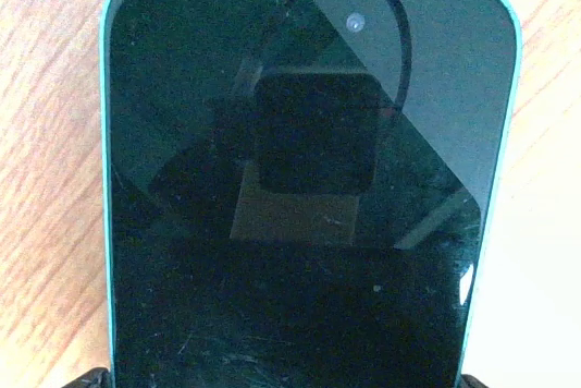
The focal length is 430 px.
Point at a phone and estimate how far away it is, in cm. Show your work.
Pixel: (304, 136)
Edges: (108, 246), (481, 246)
Apparent size = 481 - 108 = 373 px
Actual size ≈ 7.0 cm
Distance from the camera = focal length × actual size / apparent size = 430 × 7.0 / 373 = 8.1 cm
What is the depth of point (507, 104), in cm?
7.4
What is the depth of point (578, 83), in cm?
8.1
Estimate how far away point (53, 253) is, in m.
0.099
